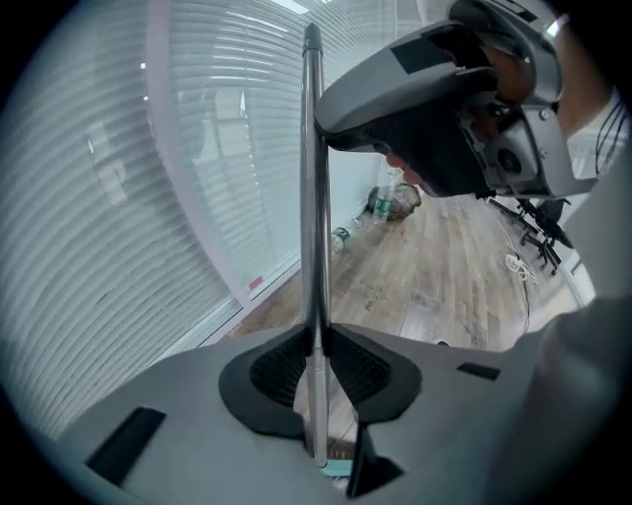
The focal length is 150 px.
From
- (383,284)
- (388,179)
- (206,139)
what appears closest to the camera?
(206,139)

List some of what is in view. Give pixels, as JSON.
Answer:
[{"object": "pole", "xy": [314, 198]}]

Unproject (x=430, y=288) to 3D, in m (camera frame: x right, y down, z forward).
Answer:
(0.468, 0.153, 0.529)

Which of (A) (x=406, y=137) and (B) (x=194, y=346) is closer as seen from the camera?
(A) (x=406, y=137)

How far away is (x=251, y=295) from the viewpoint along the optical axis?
436 millimetres

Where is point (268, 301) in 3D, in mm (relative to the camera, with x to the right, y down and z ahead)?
(-169, 167, 477)

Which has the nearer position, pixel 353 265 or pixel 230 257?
pixel 230 257

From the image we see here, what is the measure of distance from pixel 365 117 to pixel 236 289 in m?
0.443

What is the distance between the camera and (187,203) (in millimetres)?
213

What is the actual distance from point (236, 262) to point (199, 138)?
0.292 meters

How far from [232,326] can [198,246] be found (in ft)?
0.907

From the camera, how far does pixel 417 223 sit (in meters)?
0.898

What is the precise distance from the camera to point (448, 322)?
1.375ft

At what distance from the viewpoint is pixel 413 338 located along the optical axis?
39.1 cm

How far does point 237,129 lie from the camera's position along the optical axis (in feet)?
0.726

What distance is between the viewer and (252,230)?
37.0 cm

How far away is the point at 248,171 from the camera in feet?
0.944

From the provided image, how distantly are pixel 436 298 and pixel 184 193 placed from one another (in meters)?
0.827
